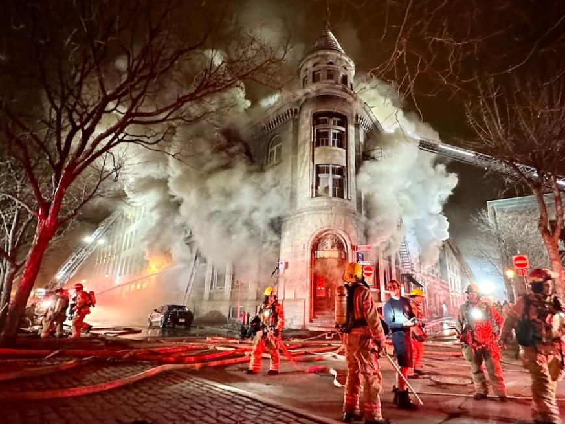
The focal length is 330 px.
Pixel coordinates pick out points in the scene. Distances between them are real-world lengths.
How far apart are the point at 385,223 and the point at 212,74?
49.4ft

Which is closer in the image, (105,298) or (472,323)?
(472,323)

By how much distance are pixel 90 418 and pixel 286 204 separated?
60.6ft

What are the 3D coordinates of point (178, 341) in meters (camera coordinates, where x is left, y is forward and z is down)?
(3.88, 12.85, 4.92)

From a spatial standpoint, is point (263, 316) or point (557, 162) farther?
point (557, 162)

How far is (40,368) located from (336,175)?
713 inches

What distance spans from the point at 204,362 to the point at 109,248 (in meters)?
44.3

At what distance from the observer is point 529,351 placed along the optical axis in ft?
13.7

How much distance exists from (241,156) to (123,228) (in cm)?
2665

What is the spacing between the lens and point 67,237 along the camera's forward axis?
2905cm

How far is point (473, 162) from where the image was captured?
27675 millimetres

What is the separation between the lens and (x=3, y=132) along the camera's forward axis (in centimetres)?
1044

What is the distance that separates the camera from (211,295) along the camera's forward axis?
83.9 feet

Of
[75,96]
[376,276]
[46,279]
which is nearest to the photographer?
[75,96]

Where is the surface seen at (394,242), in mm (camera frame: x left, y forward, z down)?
(-7939, 22245, 2150)

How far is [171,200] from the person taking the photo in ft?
96.4

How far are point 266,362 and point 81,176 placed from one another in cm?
1675

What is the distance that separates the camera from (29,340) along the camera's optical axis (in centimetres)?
1144

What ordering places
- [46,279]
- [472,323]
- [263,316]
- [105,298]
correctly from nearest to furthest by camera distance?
[472,323], [263,316], [105,298], [46,279]

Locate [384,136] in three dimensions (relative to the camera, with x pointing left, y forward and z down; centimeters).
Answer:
(-835, 2566, -611)

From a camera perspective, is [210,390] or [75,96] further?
[75,96]

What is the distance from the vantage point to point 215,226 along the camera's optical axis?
23.9 m

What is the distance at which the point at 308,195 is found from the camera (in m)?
21.3
